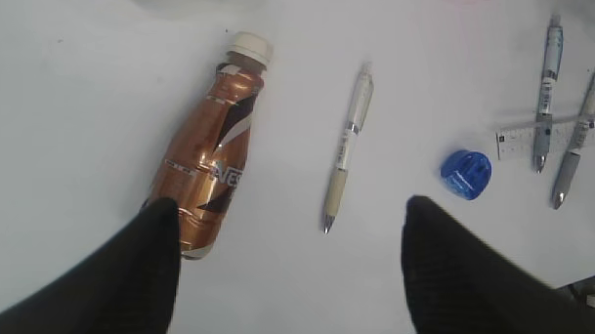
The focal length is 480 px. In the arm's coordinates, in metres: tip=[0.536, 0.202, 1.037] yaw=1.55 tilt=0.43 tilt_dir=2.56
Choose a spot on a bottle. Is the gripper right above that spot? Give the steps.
Bottle: pixel (200, 170)
Going straight down, the gripper lands at: (212, 149)
Offset right in the image ≈ -0.008 m
Offset up in the image ≈ -0.013 m
Image right, in the arm's axes = (cos(yaw), sin(yaw)) = (cos(1.55), sin(1.55)) = (0.021, 1.000)
Image up, in the arm's axes = (-sin(yaw), cos(yaw)) = (-1.000, 0.021)
Move = offset right * image right + offset up * image up = -0.008 * (0.021, 1.000) + (-0.013) * (-1.000, 0.021) = (0.013, -0.008) m
Target = tip + move = (0.536, 0.202) + (0.013, -0.008) = (0.549, 0.194) m
Distance to move = sqrt(0.013^2 + (-0.008)^2) = 0.015 m
Lined up (within 0.02 m)? 0.015 < 0.02, so yes
